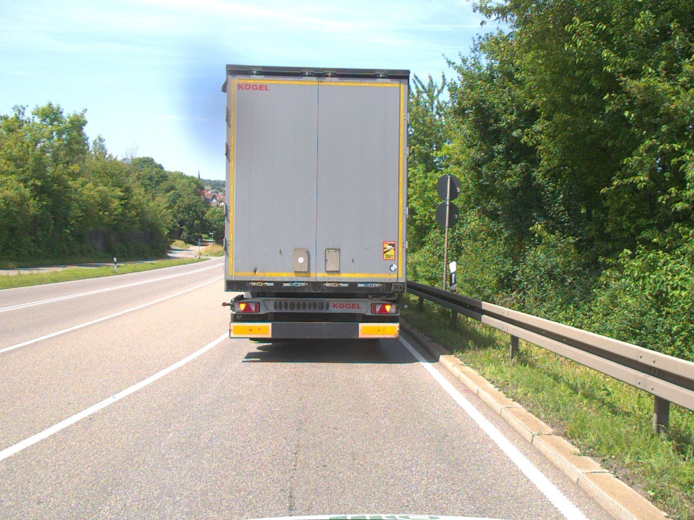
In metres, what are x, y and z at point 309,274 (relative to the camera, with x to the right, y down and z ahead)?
(-0.52, 0.19, 9.70)

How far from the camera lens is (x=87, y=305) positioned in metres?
19.2

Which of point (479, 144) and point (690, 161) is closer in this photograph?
point (690, 161)

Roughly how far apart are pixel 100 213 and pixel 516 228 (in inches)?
2475

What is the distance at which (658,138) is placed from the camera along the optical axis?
10801mm

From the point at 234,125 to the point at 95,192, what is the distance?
69.0 meters

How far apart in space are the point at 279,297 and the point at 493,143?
26.0 feet

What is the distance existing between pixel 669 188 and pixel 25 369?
10017 millimetres

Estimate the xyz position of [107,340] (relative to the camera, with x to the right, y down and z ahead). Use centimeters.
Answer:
(-408, 131, 1192)

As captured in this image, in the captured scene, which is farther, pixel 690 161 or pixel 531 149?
pixel 531 149

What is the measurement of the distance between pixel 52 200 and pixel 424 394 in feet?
176

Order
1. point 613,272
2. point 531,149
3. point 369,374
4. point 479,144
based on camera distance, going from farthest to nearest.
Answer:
point 479,144 → point 531,149 → point 613,272 → point 369,374

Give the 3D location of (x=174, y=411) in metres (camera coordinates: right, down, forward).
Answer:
(-1.64, 1.37, 6.65)

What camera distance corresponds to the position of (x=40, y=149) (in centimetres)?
6612

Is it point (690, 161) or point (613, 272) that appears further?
point (613, 272)

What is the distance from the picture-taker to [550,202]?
53.0 feet

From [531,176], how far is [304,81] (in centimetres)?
895

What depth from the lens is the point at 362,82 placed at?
9.71 metres

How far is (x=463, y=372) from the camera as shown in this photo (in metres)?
8.77

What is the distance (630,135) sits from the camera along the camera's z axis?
11791 millimetres

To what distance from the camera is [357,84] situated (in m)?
9.70

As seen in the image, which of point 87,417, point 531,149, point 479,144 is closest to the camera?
point 87,417

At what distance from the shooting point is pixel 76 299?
2170 centimetres
